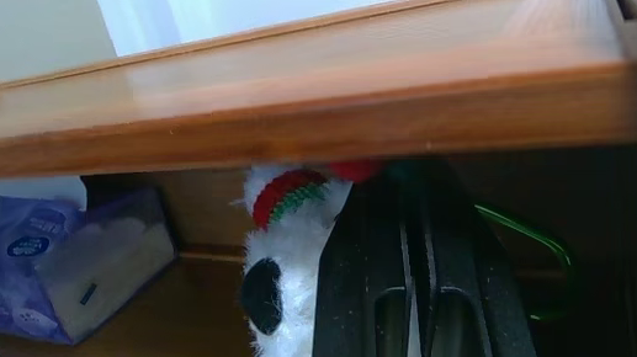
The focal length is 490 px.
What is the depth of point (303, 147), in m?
0.085
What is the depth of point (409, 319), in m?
0.070
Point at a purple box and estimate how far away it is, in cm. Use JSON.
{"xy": [62, 261], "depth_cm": 31.8}
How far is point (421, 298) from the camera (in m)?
0.073
